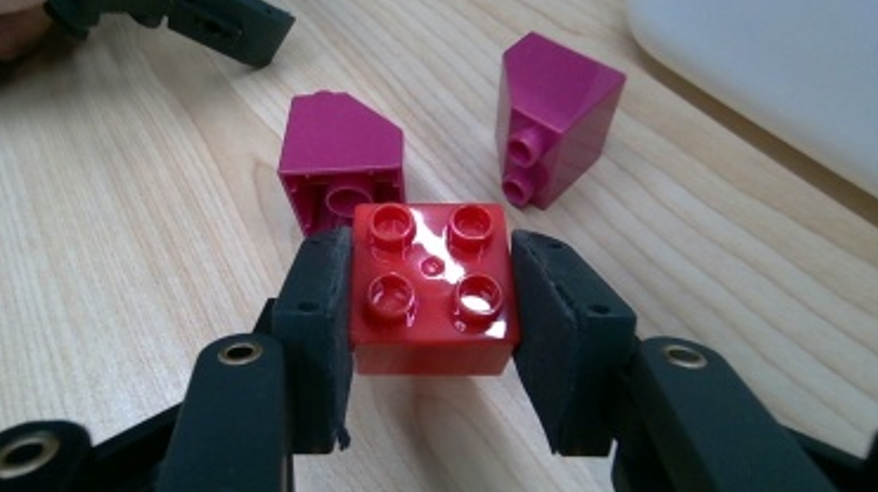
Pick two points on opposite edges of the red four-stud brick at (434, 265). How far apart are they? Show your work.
Physical span ~ 3.4 cm
Endpoints: (434, 204), (434, 374)
Span in the image = 374 - 204 = 170 px
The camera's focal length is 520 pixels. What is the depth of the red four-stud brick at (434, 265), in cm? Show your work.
Distance = focal length * physical span / span in the image = 520 * 3.4 / 170 = 10.4 cm
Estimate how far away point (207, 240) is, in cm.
16.0
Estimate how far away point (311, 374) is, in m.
0.075
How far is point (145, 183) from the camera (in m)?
0.176
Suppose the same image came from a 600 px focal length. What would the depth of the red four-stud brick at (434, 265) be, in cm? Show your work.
Distance = focal length * physical span / span in the image = 600 * 3.4 / 170 = 12.0 cm
